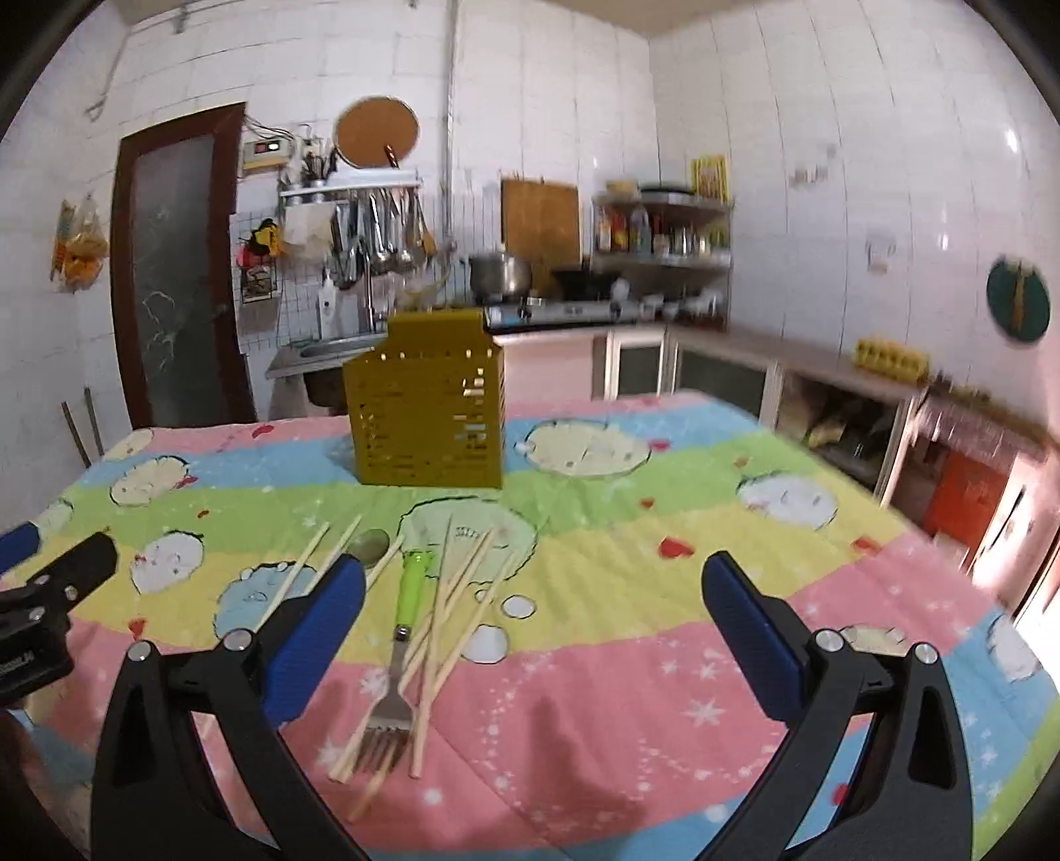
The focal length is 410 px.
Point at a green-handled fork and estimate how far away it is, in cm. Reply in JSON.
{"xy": [388, 728], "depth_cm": 14.6}
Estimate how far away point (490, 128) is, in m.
1.52
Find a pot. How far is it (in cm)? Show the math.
Position in the image: (498, 276)
Edge pixels: (469, 278), (531, 276)
Size in the image = √((531 − 469)² + (278 − 276)²) = 62 px
Physical size ≈ 23.3 cm
Distance = focal length × physical size ÷ size in the image = 410 × 23.3 ÷ 62 = 154.1 cm
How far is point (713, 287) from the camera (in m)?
1.95
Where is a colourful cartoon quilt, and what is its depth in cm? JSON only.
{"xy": [597, 722], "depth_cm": 16.4}
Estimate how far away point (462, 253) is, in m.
1.69
